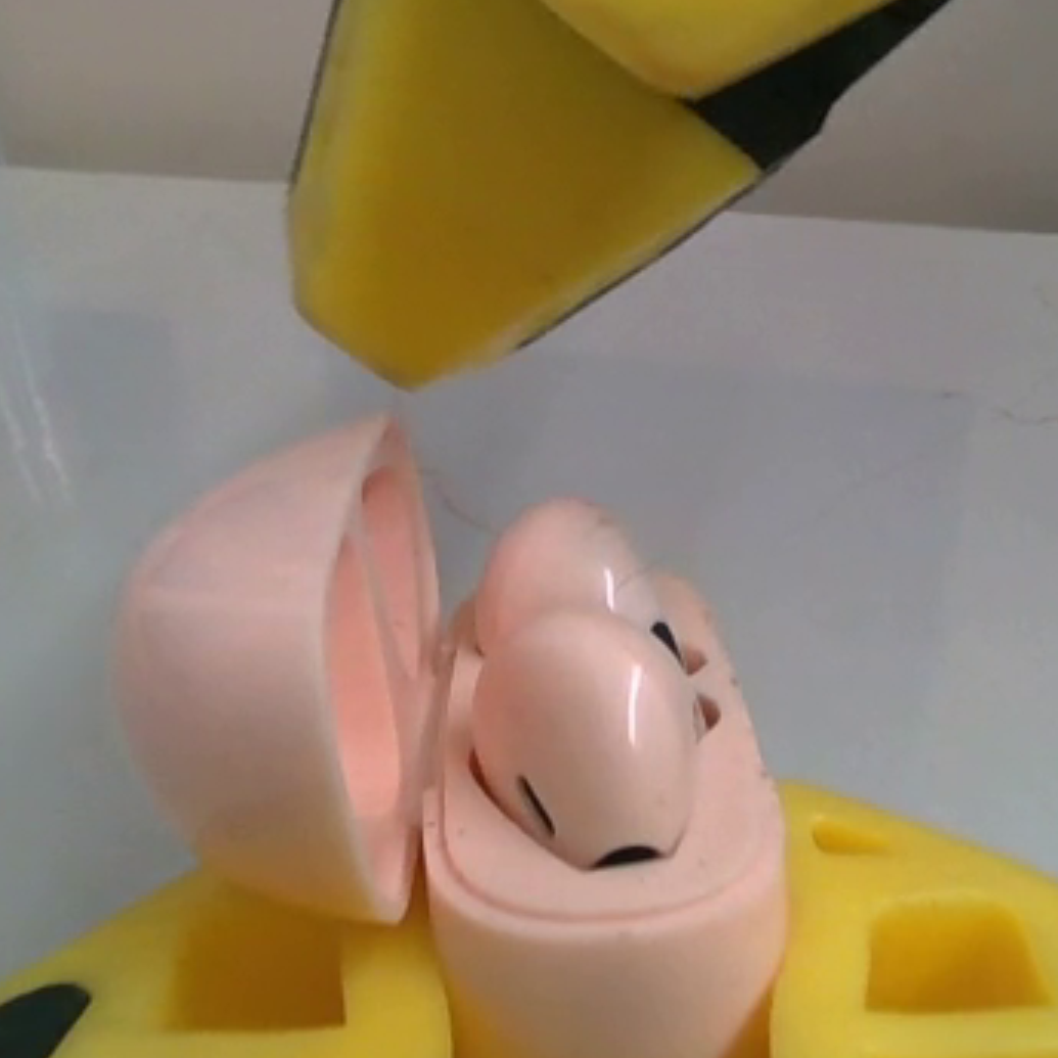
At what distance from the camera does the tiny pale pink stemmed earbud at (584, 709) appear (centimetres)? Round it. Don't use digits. Seven centimetres
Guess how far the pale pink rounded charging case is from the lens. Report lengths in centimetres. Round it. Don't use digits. Six centimetres
